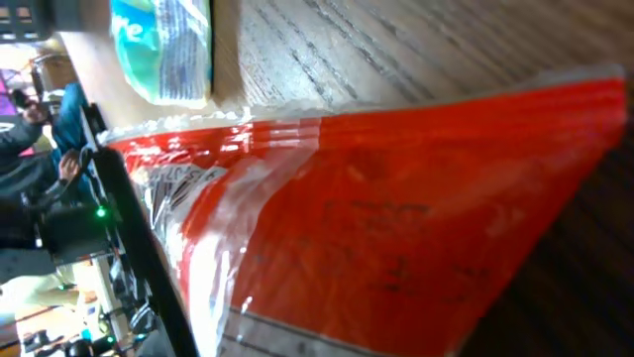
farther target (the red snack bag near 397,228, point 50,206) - point 50,206
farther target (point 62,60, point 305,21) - point 62,60
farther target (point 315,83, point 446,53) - point 315,83
